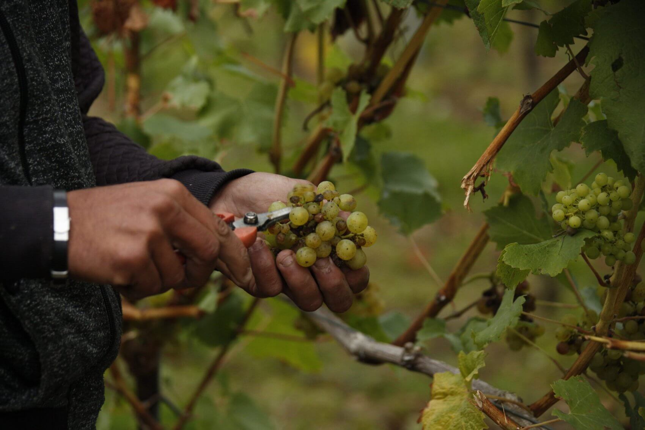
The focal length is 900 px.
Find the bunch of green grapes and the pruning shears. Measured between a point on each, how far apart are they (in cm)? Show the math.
Bunch of green grapes: at (322, 227), depth ≈ 87.8 cm
Pruning shears: at (249, 224), depth ≈ 88.0 cm
Difference across the image ≈ 7.1 cm
Depth difference = 88.0 - 87.8 = 0.2 cm
Distance = sqrt(difference across the image^2 + depth difference^2) = sqrt(7.1^2 + 0.2^2) = 7.1 cm
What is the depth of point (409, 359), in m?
1.024
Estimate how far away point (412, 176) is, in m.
1.262
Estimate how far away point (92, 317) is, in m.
0.846
